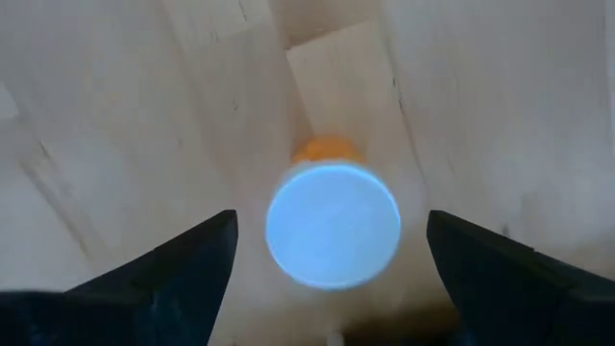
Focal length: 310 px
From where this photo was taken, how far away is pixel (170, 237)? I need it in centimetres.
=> 19.1 centimetres
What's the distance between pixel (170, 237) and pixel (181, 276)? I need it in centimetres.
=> 13.9 centimetres
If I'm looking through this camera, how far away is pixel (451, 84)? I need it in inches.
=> 6.2 inches
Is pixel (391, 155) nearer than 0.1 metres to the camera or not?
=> no
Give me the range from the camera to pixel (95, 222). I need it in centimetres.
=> 19.0 centimetres
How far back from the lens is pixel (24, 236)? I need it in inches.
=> 7.7 inches
